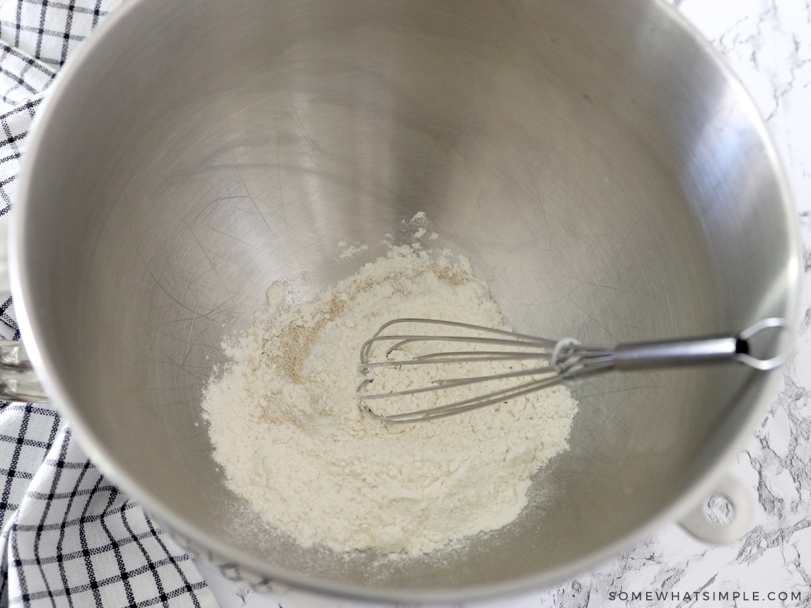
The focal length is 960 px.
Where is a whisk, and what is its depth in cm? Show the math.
Location: (522, 349)
Opposite edges: (359, 369), (784, 352)
Size in the image = sqrt((784 - 359)^2 + (369 - 352)^2) = 425 px
Physical size ≈ 15.5 cm
Depth = focal length * physical size / size in the image = 960 * 15.5 / 425 = 35.0 cm
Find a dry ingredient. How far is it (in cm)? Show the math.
Location: (353, 451)
Opposite edges: (213, 380), (544, 461)
Size in the image = sqrt((544 - 213)^2 + (461 - 380)^2) = 341 px
Physical size ≈ 12.7 cm
Depth = focal length * physical size / size in the image = 960 * 12.7 / 341 = 35.8 cm
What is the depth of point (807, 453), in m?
0.369
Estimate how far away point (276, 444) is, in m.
0.349
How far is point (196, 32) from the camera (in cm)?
33.0
